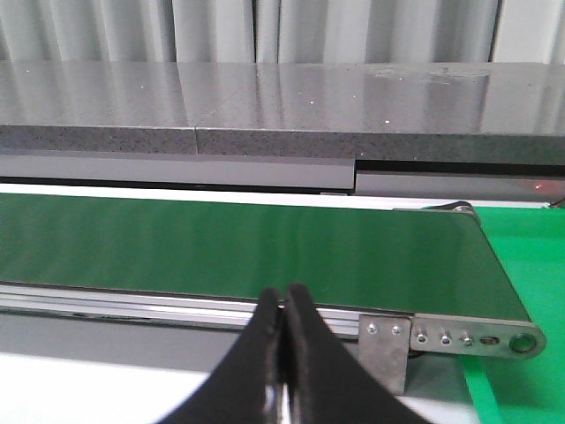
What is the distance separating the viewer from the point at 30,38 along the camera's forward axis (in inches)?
50.11

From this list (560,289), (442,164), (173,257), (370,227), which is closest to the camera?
(173,257)

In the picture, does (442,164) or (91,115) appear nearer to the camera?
(442,164)

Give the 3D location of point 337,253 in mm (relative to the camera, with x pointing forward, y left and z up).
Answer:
(353, -47, -42)

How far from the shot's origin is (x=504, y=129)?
1.852 feet

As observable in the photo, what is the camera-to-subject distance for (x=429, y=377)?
0.326 m

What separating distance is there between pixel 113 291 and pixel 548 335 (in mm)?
347

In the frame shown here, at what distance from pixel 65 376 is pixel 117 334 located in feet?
0.167

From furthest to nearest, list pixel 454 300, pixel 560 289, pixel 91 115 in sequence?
pixel 91 115 > pixel 560 289 > pixel 454 300

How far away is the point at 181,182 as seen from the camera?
0.652 m

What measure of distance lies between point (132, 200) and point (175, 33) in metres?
0.879

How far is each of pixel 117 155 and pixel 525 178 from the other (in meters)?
0.570

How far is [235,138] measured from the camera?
23.45 inches

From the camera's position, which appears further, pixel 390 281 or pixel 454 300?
pixel 390 281

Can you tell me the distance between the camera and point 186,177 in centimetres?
64.6

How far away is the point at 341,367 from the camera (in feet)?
0.249

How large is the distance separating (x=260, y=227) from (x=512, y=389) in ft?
0.748

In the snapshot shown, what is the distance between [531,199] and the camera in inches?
23.34

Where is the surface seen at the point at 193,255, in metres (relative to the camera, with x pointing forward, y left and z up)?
(0.353, 0.070, -0.044)

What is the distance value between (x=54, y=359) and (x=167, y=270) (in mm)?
120

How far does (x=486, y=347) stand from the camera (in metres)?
0.280

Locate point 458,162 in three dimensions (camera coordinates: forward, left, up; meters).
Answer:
(0.585, -0.239, 0.052)

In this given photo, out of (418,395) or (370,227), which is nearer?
(418,395)
